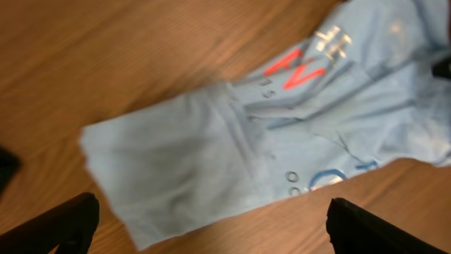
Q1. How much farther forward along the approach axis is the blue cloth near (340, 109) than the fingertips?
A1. 20.5 centimeters.

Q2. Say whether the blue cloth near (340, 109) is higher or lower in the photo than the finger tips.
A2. In the photo, the blue cloth near (340, 109) appears higher than the finger tips.

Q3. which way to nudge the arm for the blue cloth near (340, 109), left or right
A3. Right, I think.

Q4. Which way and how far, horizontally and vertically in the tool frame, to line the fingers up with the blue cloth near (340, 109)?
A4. Move 15.7 centimeters right and 4.7 centimeters down.

